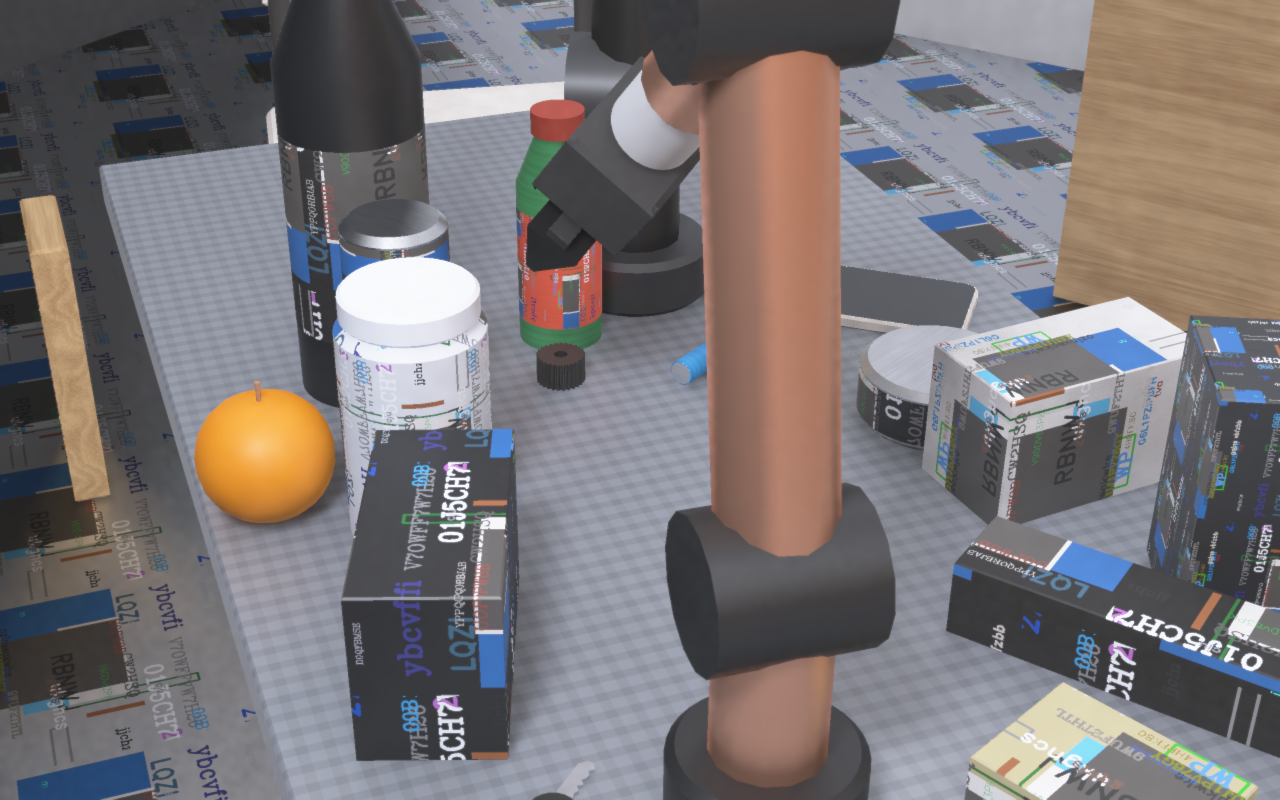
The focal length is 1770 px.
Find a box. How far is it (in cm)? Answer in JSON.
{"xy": [434, 597], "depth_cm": 67.9}
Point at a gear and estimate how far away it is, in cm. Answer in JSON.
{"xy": [560, 366], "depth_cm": 97.4}
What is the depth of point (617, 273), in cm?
104.0
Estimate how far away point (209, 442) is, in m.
0.838
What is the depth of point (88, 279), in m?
2.824
